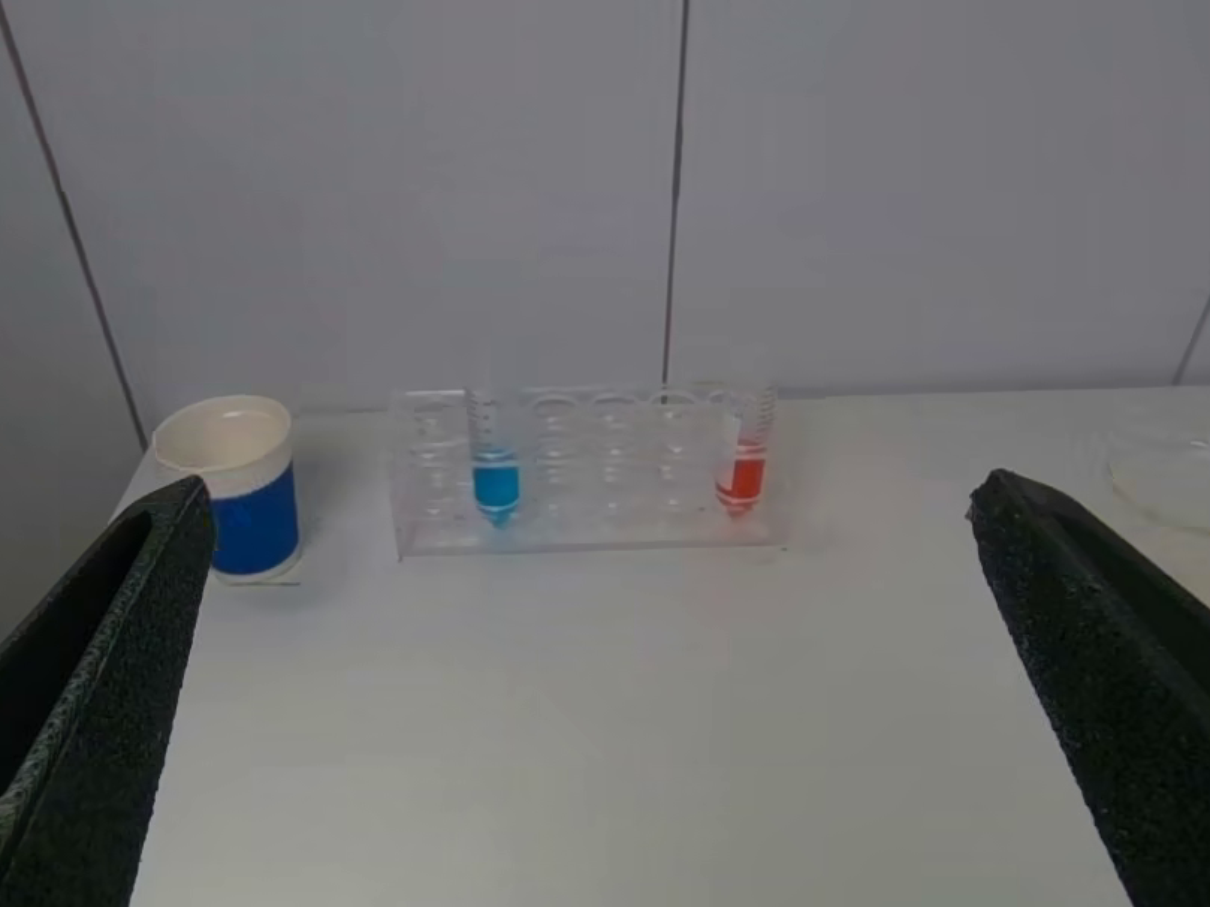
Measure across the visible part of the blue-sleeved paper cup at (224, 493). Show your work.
Physical span ≈ 10.8 cm
Opposite edges: (218, 398), (231, 581)
Span in pixels = √((231 - 218)² + (581 - 398)²) = 183 px
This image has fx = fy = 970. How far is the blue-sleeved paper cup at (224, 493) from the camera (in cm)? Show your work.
Distance = focal length · physical span / span in pixels = 970 · 10.8 / 183 = 57.2 cm
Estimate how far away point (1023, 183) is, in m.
0.64
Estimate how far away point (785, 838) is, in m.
0.43
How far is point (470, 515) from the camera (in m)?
0.60
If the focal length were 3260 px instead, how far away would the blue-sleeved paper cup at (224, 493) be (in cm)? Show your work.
Distance = focal length · physical span / span in pixels = 3260 · 10.8 / 183 = 192.4 cm
